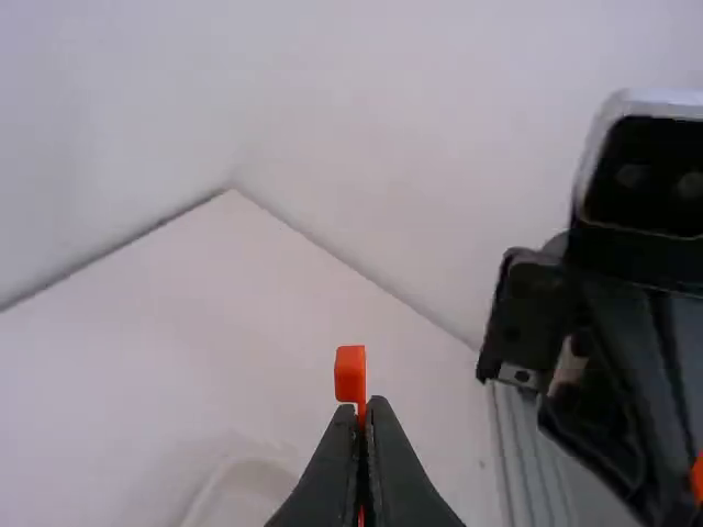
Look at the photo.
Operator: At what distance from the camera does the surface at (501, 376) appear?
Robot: 19.0 cm
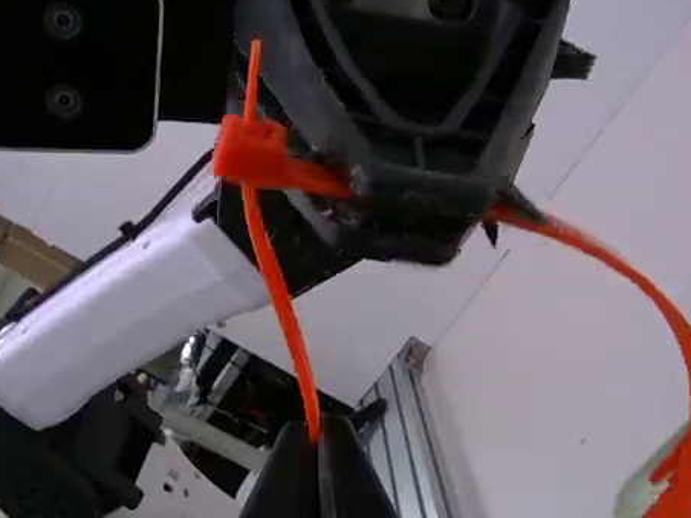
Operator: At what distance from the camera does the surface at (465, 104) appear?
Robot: 8.6 cm
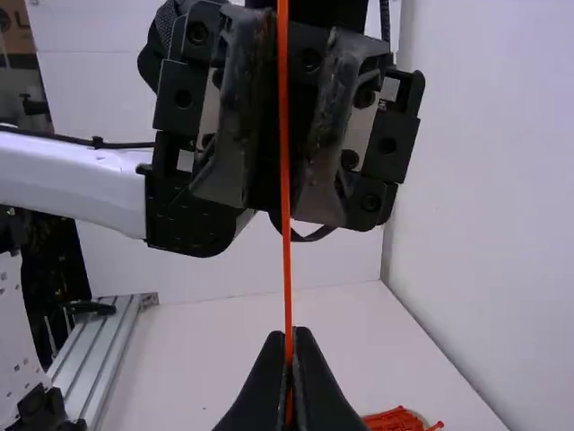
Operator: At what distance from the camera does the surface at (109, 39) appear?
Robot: 70.0 cm
